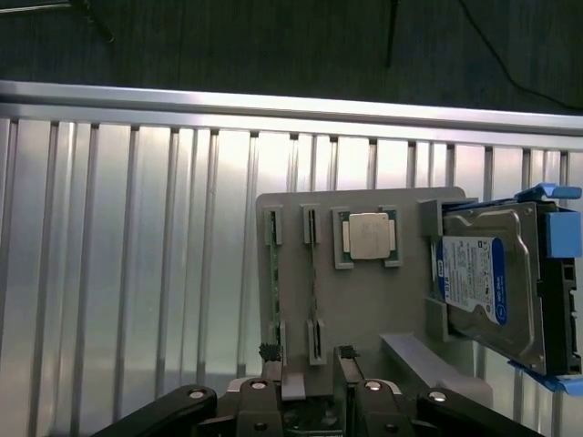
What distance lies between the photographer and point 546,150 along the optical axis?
36.7 centimetres

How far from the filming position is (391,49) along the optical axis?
3.926ft

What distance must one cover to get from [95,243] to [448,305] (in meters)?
0.336

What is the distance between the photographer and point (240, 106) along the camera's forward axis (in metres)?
0.357

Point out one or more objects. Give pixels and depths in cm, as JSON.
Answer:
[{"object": "drive", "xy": [484, 282], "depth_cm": 25.8}, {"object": "ram", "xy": [312, 277], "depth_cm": 34.6}, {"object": "tray", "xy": [364, 309], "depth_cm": 34.8}, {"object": "chip", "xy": [368, 235], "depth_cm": 33.7}]

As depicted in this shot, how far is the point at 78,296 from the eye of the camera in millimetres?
346

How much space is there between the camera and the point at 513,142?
0.365 metres

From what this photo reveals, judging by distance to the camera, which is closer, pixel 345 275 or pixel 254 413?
pixel 254 413

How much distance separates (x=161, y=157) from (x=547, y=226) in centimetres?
31.9

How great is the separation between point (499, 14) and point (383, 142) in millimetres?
1271

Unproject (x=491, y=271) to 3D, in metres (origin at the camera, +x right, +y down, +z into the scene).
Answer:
(0.140, 0.034, 0.249)

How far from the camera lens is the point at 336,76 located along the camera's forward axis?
1197mm

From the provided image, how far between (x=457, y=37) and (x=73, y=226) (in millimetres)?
1348

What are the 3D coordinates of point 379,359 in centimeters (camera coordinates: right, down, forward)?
(8.6, 13.3, 34.7)

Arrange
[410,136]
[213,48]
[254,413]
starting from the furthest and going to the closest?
[213,48], [410,136], [254,413]

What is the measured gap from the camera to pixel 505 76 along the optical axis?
4.030 feet

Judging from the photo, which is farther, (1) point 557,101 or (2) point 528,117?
(1) point 557,101

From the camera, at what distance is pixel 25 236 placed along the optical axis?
0.346 metres
